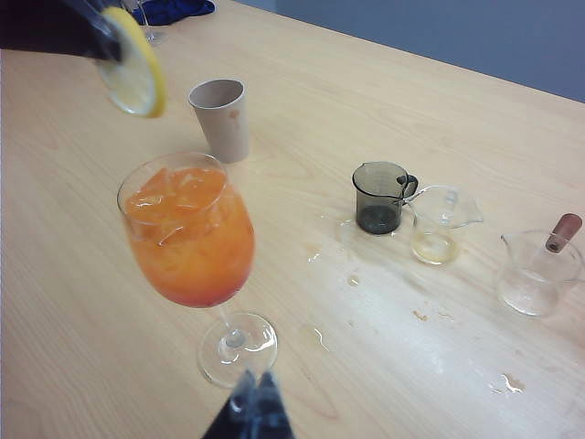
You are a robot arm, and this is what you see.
**Question:** Report the depth value at the spot at pixel 33,37.
(A) 33 cm (B) 52 cm (C) 14 cm (D) 21 cm
**Answer:** (D)

**Question:** Does the spot at pixel 254,226 or the spot at pixel 559,341 sit farther from the camera?
(A) the spot at pixel 559,341 (B) the spot at pixel 254,226
**Answer:** (B)

**Question:** What's the spatial distance between the spot at pixel 559,341 and the spot at pixel 353,135?
(A) 65 cm (B) 36 cm
**Answer:** (B)

**Question:** Tell me the distance from the camera to the spot at pixel 475,263.
(A) 22 cm (B) 43 cm
**Answer:** (B)

**Question:** Given 16 cm, is the spot at pixel 34,396 nearer the camera than that?
(A) Yes (B) No
**Answer:** (B)

**Question:** Which is nearest the camera out of the spot at pixel 277,16 and the spot at pixel 353,135?
(A) the spot at pixel 353,135 (B) the spot at pixel 277,16
**Answer:** (A)

**Question:** For the log: distance between the spot at pixel 254,226 and the spot at pixel 475,263?
(A) 12 cm (B) 25 cm (C) 49 cm
**Answer:** (B)

